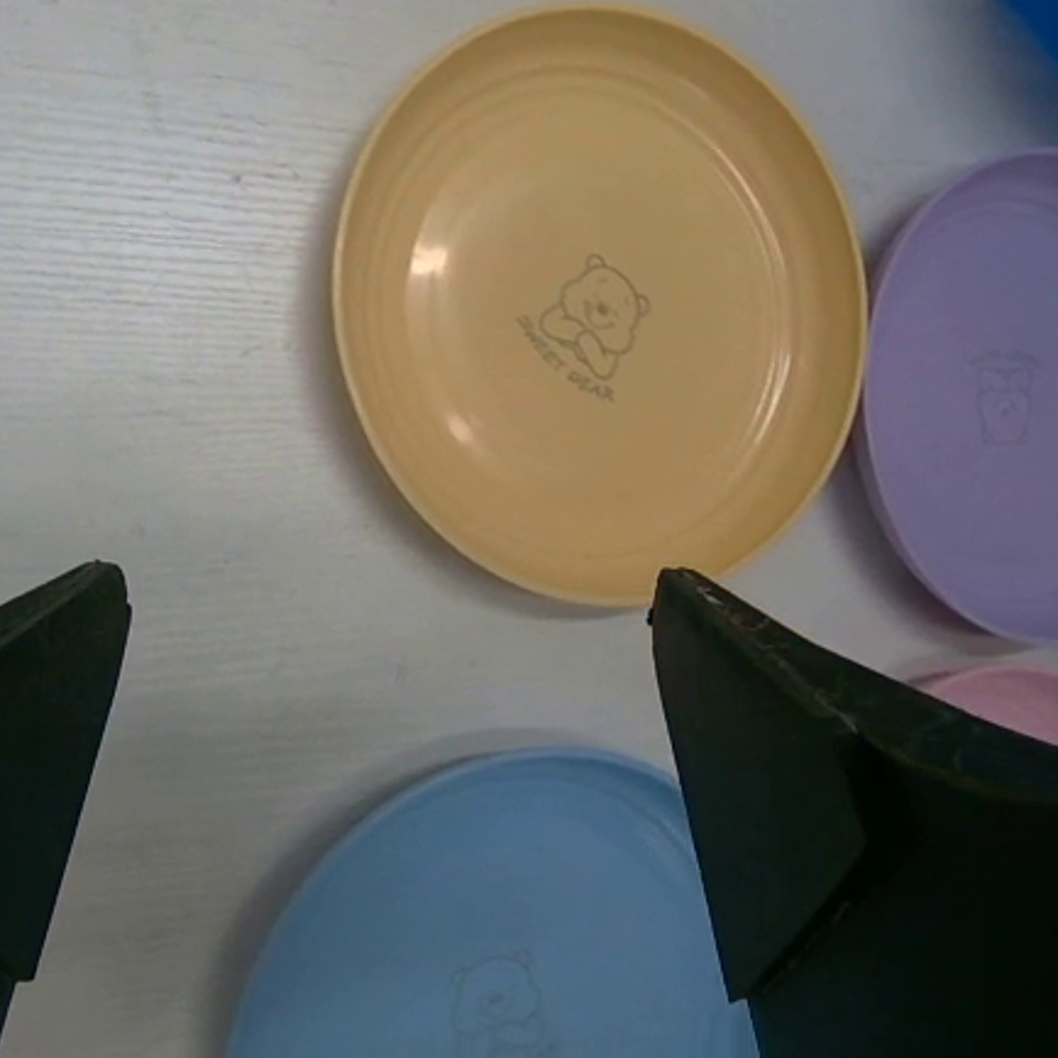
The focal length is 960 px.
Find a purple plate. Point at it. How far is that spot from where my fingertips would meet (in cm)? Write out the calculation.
Where the fingertips would meet: at (384, 589), depth ≈ 14.9 cm
Purple plate: at (1042, 367), depth ≈ 40.6 cm
Forward = object depth - fingertip depth = 40.6 - 14.9 = 25.7 cm
Right of the fingertips ≈ 27.2 cm
Down from the fingertips ≈ -6.5 cm
Total distance = √(forward² + right² + down²) = √(25.7² + 27.2² + (-6.5)²) = 38.0 cm
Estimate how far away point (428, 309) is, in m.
0.317
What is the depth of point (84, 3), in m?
0.286
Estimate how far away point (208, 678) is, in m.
0.298
